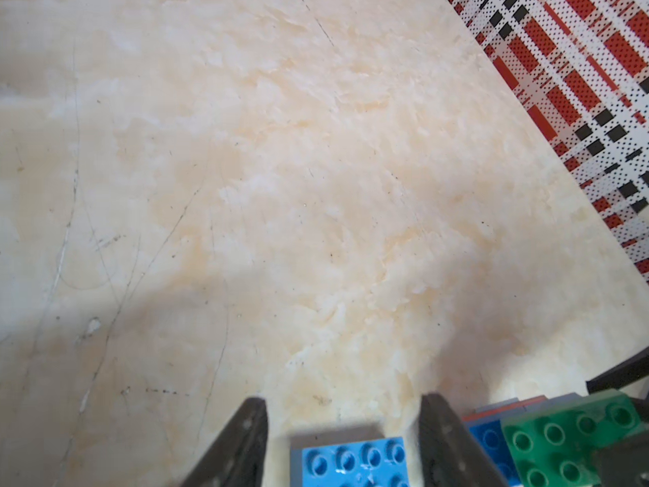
Does the end effector have to travel left to line up with the green brick? Write 1 for yes and 0 for no.
Answer: 0
From the camera's perspective on the wrist, up or down to point at the green brick?
Answer: down
How far does the green brick lie from the point of view of this shot, in centimetres?
Answer: 17.2 centimeters
